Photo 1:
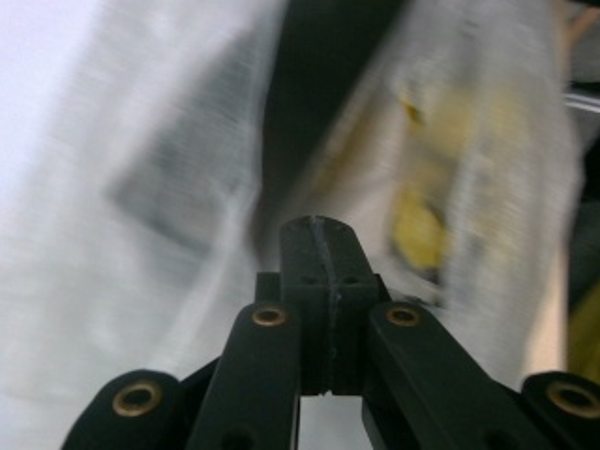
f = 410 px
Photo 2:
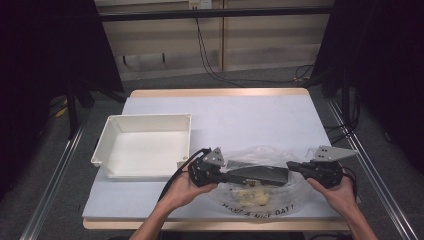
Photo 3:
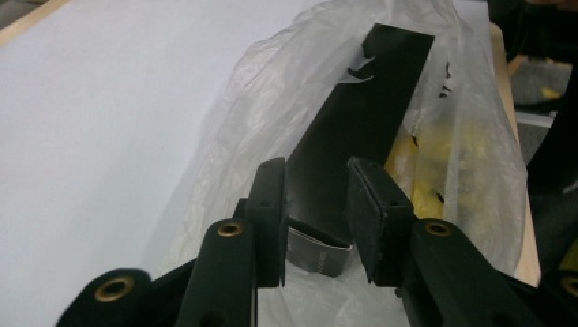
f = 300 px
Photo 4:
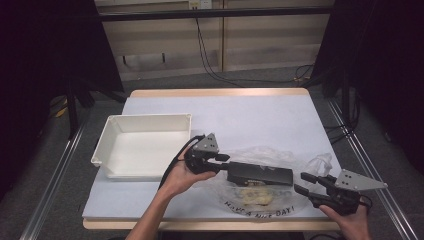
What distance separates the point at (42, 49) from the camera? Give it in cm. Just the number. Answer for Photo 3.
31.1
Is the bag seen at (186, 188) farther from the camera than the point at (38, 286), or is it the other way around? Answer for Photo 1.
bag seen at (186, 188)
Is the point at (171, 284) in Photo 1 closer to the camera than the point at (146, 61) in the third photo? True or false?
True
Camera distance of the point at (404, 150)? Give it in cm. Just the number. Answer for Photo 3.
18.8
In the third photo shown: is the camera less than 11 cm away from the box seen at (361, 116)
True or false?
False
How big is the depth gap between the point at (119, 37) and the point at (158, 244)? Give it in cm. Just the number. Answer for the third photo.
13.7
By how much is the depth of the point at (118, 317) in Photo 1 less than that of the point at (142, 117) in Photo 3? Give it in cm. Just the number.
9.8
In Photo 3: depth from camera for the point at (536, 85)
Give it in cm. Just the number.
116.0
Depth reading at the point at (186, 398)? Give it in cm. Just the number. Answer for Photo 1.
6.0
